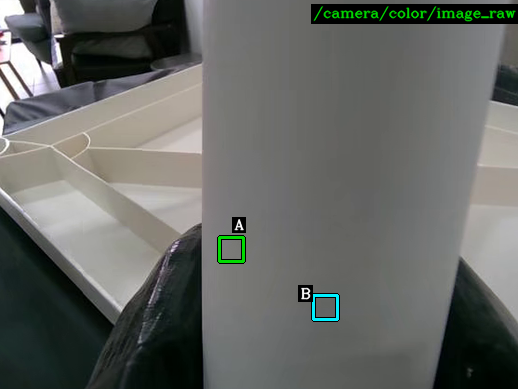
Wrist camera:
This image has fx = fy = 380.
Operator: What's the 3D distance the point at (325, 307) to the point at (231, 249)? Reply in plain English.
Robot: The estimated distance from the point at (231, 249) to the point at (325, 307) is 1.6 cm.
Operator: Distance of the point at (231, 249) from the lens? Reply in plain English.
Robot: The point at (231, 249) sits 5.7 cm from the camera.
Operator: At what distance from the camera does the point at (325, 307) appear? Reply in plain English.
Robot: From where the picture was taken, the point at (325, 307) is about 5.4 cm away.
